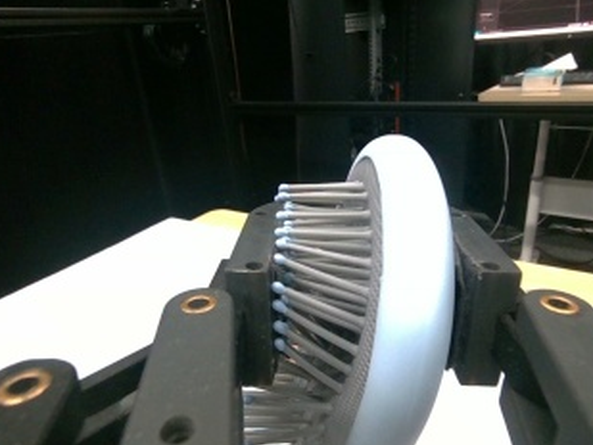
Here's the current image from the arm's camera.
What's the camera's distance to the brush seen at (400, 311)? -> 2.8in
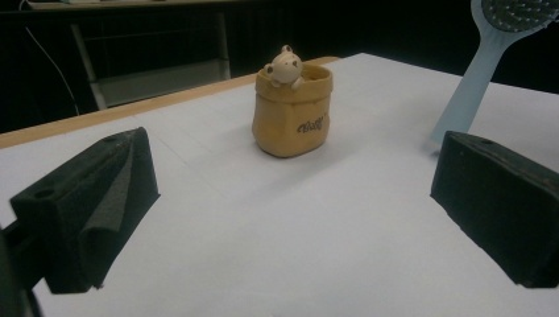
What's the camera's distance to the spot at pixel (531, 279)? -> 2.5in
